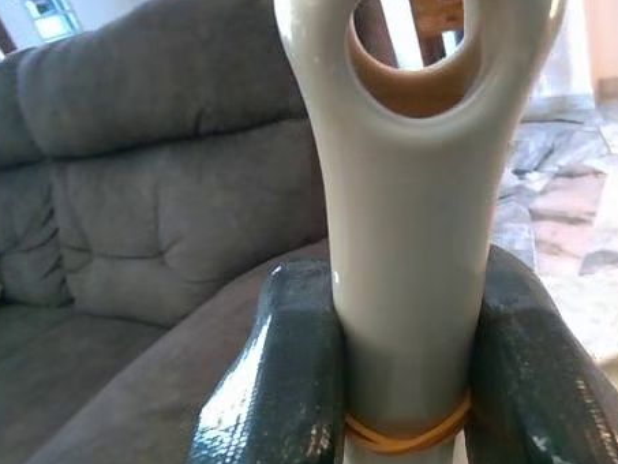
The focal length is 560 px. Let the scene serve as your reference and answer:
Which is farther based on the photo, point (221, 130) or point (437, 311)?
point (221, 130)

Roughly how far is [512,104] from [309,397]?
3.9cm

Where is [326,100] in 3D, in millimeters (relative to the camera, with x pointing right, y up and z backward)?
(2, 14, -60)

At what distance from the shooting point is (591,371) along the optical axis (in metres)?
0.060

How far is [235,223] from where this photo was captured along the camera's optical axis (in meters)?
0.848

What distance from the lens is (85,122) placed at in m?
1.010

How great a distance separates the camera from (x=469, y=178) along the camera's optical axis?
0.060m

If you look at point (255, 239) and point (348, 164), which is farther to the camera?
point (255, 239)

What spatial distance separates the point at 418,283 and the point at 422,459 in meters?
0.033

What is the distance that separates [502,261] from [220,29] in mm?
808

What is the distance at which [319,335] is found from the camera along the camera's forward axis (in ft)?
0.220

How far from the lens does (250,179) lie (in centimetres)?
83.5

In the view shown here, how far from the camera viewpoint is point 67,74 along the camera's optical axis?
3.279 feet

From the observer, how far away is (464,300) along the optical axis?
7.0 cm

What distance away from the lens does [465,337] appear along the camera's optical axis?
73 millimetres

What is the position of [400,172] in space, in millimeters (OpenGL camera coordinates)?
(10, 6, -60)

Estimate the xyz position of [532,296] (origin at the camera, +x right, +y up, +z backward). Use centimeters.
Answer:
(3.1, -0.9, -7.4)

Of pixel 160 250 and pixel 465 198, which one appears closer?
pixel 465 198

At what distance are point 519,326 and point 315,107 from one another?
36 mm

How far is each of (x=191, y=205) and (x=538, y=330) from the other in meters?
0.859

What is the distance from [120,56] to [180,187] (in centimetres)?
22.1
